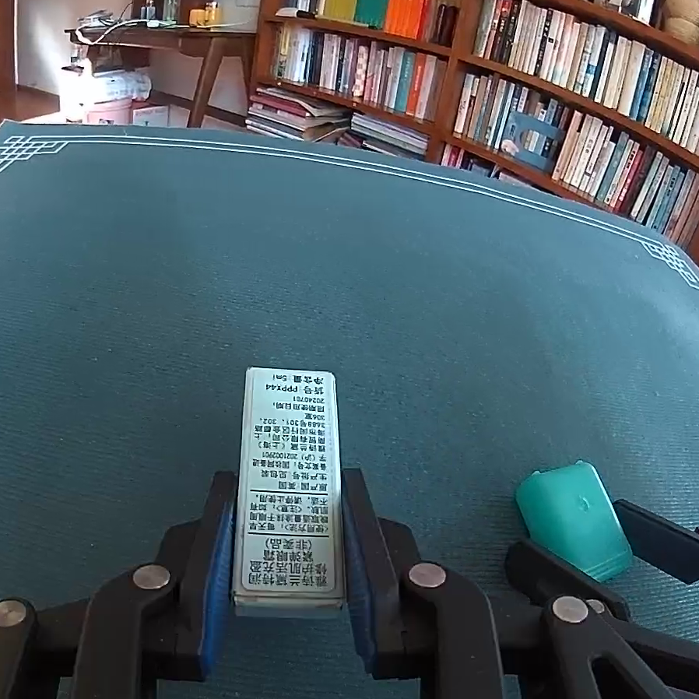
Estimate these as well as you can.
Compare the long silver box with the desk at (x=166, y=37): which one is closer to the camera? From the camera's viewpoint, the closer of the long silver box and the desk is the long silver box.
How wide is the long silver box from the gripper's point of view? Edge to edge, the long silver box spans 23 millimetres.
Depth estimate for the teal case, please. The teal case lies at roughly 139 millimetres from the camera.
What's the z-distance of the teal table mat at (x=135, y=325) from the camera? In this image, the depth of the teal table mat is roughly 209 millimetres.
